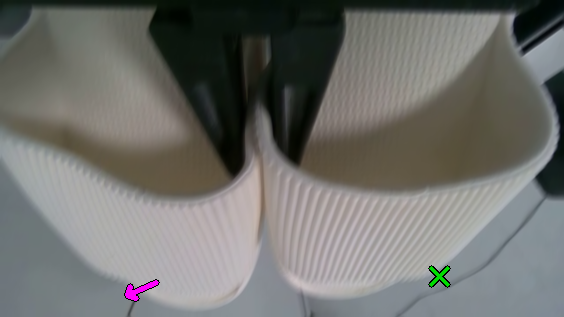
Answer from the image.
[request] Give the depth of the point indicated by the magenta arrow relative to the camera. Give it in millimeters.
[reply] around 413mm
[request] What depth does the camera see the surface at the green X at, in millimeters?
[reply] around 978mm
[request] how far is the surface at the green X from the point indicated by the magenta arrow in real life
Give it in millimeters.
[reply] around 967mm
